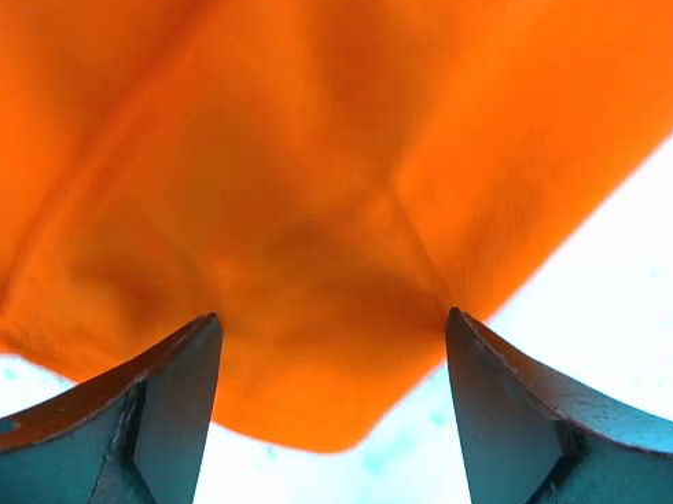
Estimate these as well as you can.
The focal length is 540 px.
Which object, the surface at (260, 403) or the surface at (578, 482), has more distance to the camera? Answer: The surface at (260, 403).
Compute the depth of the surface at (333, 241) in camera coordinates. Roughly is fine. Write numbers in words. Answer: Fourteen centimetres.
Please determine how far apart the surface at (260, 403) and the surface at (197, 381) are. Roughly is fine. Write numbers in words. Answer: Six centimetres.
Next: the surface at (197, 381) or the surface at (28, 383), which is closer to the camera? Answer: The surface at (197, 381).
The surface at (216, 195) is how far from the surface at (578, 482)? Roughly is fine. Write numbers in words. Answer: Ten centimetres.
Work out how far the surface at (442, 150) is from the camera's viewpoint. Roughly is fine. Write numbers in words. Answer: Thirteen centimetres.
